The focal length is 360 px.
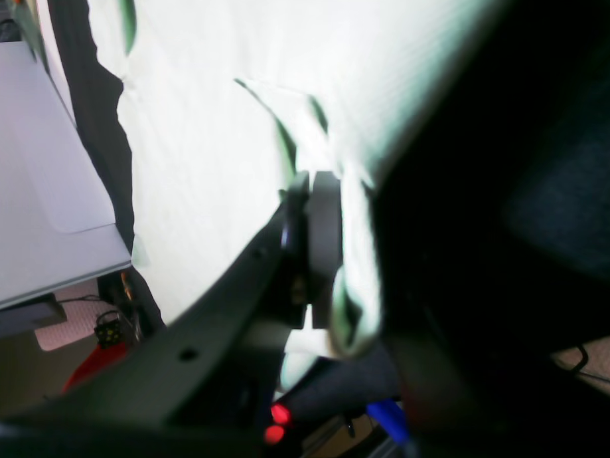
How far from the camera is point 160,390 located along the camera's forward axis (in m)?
0.052

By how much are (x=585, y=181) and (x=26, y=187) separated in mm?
960

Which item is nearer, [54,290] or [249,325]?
[249,325]

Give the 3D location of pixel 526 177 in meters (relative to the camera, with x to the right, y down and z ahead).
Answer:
(0.067, -0.016, 0.104)

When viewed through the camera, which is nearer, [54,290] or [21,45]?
[54,290]

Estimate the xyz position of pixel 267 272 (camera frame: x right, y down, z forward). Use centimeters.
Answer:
(-0.8, 0.9, 7.9)

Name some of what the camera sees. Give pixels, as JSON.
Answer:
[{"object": "fabric", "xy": [211, 154]}]

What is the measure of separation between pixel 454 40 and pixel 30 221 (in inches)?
34.76

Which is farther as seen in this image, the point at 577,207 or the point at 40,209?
the point at 40,209

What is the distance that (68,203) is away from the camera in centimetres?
80.3

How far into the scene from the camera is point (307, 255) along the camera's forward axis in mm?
93

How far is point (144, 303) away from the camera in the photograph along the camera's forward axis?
0.831 metres

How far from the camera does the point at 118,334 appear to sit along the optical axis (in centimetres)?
135.0

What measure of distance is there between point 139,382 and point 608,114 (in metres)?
0.115

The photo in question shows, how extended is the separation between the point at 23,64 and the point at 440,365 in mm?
1266

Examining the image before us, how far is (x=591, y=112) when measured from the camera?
0.283 ft

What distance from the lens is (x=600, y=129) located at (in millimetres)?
86

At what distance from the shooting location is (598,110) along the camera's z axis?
0.279 ft
